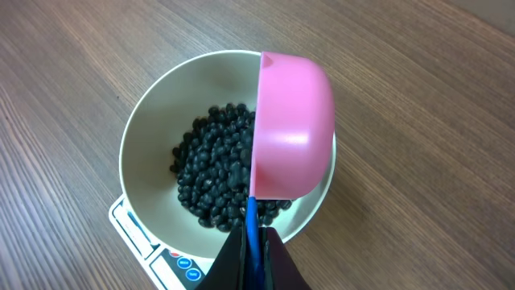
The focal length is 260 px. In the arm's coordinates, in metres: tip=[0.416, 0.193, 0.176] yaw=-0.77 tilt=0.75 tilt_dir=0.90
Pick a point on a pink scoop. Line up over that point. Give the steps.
Pink scoop: pixel (294, 127)
Spot straight below the gripper: (272, 234)
Error right in the picture ≈ 0.015 m
Error up in the picture ≈ 0.039 m
Picture right, in the arm's axes = (cos(yaw), sin(yaw)) = (cos(-0.77), sin(-0.77)) = (0.718, -0.696)
Picture up, in the arm's axes = (-sin(yaw), cos(yaw)) = (0.696, 0.718)
Move = error right × picture right + error up × picture up = 0.015 × (0.718, -0.696) + 0.039 × (0.696, 0.718) = (0.038, 0.018) m
Goal = tip + move = (0.416, 0.193) + (0.038, 0.018) = (0.454, 0.211) m
Length of the move = √(0.038² + 0.018²) = 0.042 m
Lined up already (within 0.02 m)? 0.042 ≥ 0.02, so no
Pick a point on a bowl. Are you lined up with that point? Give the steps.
Bowl: pixel (213, 80)
Spot straight below the gripper: (272, 234)
Error right in the picture ≈ -0.051 m
Error up in the picture ≈ 0.137 m
Picture right, in the arm's axes = (cos(yaw), sin(yaw)) = (cos(-0.77), sin(-0.77)) = (0.718, -0.696)
Picture up, in the arm's axes = (-sin(yaw), cos(yaw)) = (0.696, 0.718)
Move = error right × picture right + error up × picture up = -0.051 × (0.718, -0.696) + 0.137 × (0.696, 0.718) = (0.059, 0.134) m
Goal = tip + move = (0.416, 0.193) + (0.059, 0.134) = (0.475, 0.327) m
Length of the move = √(0.059² + 0.134²) = 0.146 m
Lined up (within 0.02 m)? 0.146 ≥ 0.02, so no
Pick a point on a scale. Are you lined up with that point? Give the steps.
Scale: pixel (175, 273)
Spot straight below the gripper: (272, 234)
Error right in the picture ≈ -0.094 m
Error up in the picture ≈ -0.038 m
Picture right, in the arm's axes = (cos(yaw), sin(yaw)) = (cos(-0.77), sin(-0.77)) = (0.718, -0.696)
Picture up, in the arm's axes = (-sin(yaw), cos(yaw)) = (0.696, 0.718)
Move = error right × picture right + error up × picture up = -0.094 × (0.718, -0.696) + (-0.038) × (0.696, 0.718) = (-0.094, 0.038) m
Goal = tip + move = (0.416, 0.193) + (-0.094, 0.038) = (0.322, 0.231) m
Length of the move = √((-0.094)² + 0.038²) = 0.101 m
Lined up (within 0.02 m)? 0.101 ≥ 0.02, so no
